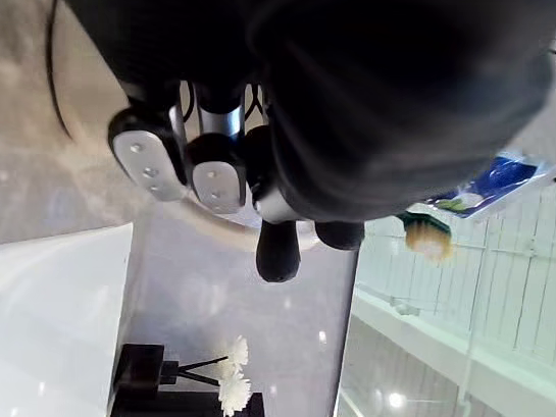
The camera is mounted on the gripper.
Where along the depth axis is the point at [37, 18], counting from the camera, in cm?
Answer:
11.1 centimetres
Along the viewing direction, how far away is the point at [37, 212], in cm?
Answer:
16.3 centimetres
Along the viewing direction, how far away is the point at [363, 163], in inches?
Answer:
2.4 inches
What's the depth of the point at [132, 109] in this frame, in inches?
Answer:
3.4 inches
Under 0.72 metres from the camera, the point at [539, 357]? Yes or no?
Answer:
no
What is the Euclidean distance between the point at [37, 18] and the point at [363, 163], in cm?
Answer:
13.2 centimetres
